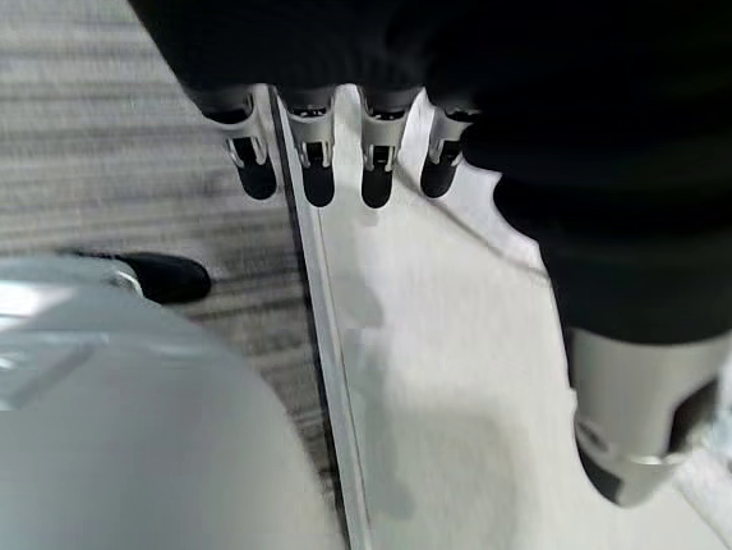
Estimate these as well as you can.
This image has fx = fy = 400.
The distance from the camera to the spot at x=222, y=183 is 599 millimeters.
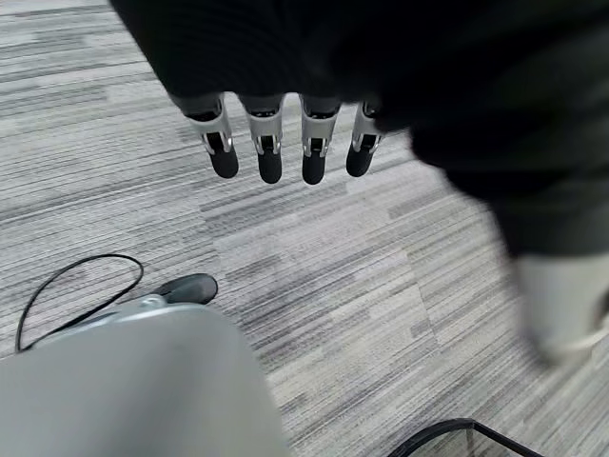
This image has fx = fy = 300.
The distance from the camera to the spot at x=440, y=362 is 813 millimeters.
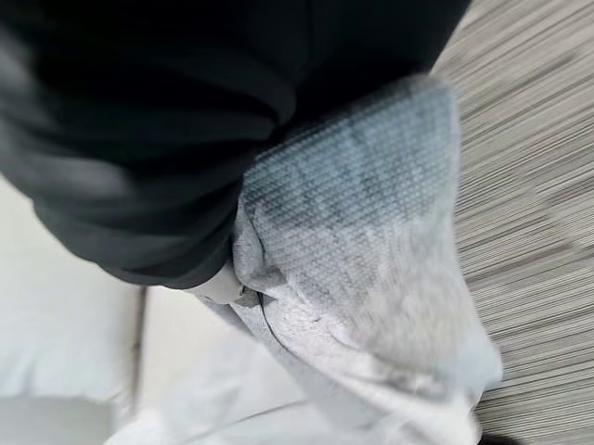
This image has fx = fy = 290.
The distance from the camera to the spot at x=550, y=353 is 554 millimeters.
